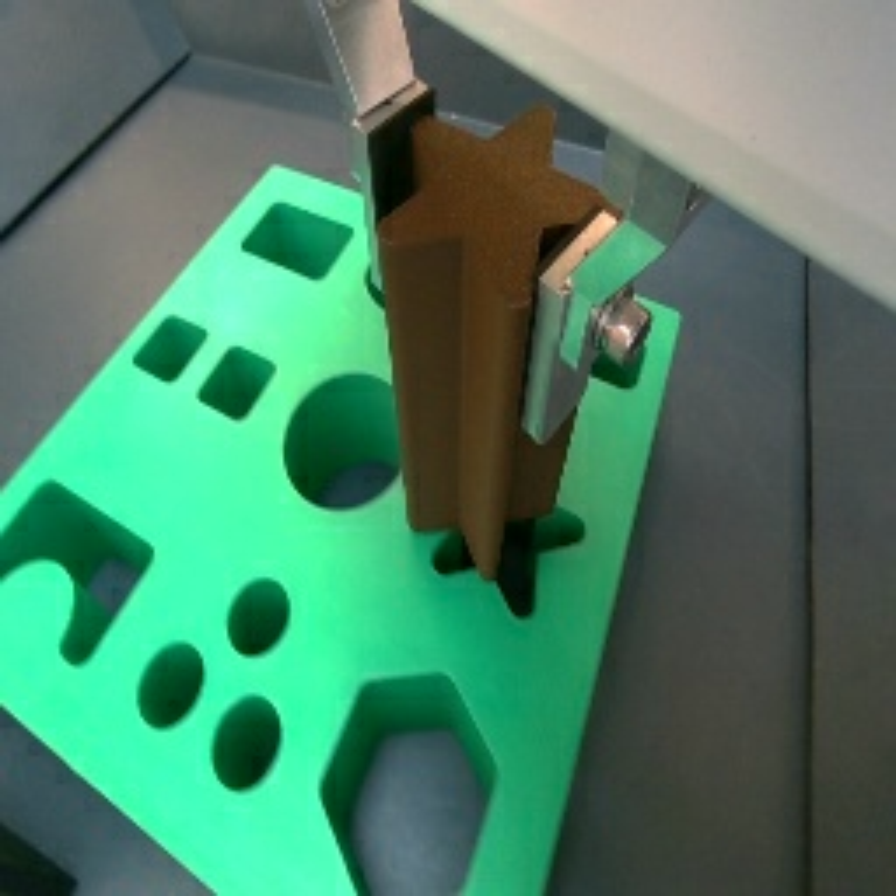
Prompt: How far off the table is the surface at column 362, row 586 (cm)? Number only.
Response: 5.0

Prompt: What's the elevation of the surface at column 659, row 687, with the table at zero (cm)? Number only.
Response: 0.0

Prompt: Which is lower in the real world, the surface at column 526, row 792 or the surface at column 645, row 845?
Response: surface at column 645, row 845

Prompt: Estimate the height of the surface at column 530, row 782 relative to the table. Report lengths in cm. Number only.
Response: 5.0

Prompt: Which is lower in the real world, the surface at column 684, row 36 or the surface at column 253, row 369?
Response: surface at column 253, row 369

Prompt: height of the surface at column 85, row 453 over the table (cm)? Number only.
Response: 5.0

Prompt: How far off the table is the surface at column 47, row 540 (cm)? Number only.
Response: 3.2

